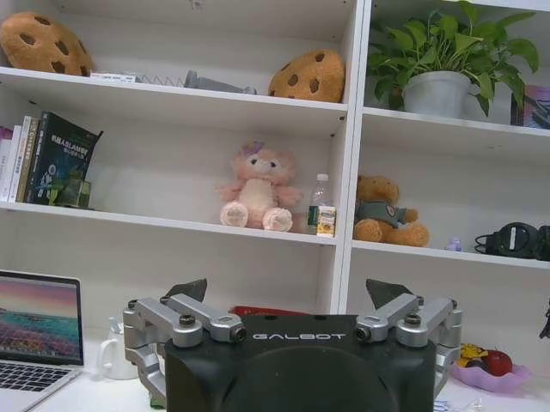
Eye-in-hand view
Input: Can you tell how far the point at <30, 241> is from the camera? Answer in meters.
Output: 1.053
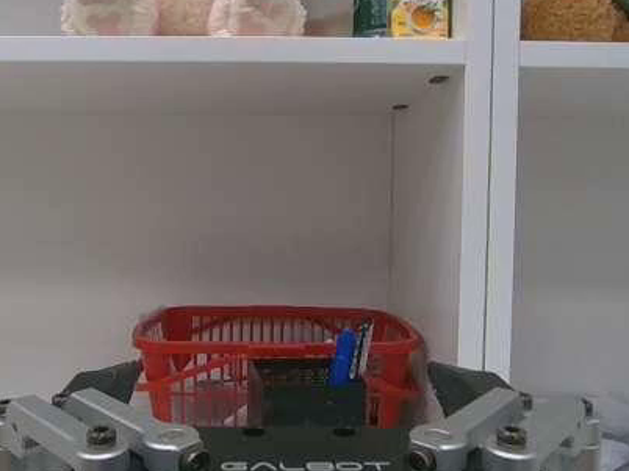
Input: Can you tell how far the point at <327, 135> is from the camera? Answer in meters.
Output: 0.670
